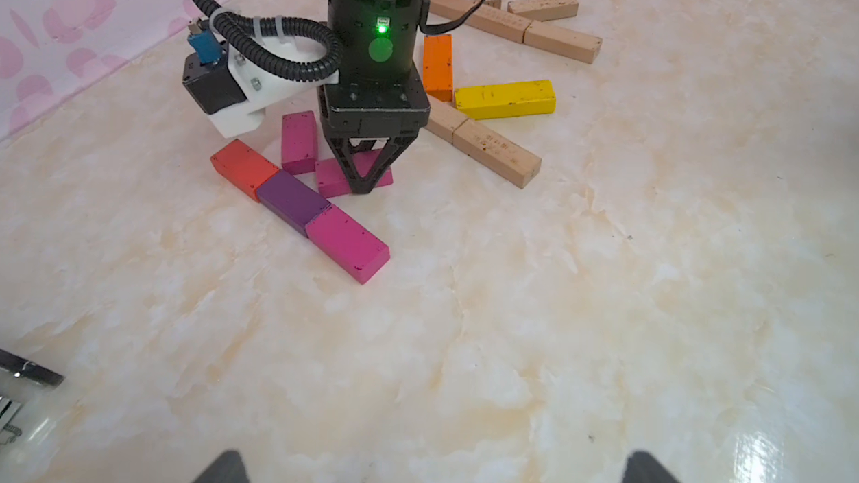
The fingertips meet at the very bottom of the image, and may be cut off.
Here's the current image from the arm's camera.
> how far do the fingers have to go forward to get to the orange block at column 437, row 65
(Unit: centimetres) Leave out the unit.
40.9
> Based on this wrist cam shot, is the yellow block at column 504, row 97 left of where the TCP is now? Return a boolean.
false
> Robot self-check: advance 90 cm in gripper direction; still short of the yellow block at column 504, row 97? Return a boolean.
false
